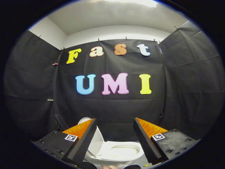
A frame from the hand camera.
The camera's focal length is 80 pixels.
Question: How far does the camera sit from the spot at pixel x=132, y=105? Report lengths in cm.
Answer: around 86.7 centimetres

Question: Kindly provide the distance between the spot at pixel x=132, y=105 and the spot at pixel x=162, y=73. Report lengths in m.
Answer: around 0.672 metres

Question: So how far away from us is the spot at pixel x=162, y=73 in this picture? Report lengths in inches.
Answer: around 35.7 inches

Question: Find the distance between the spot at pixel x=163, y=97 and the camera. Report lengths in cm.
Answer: around 85.2 centimetres

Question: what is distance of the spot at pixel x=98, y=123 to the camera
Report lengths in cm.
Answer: around 85.8 centimetres

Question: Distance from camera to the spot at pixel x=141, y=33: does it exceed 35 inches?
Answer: yes

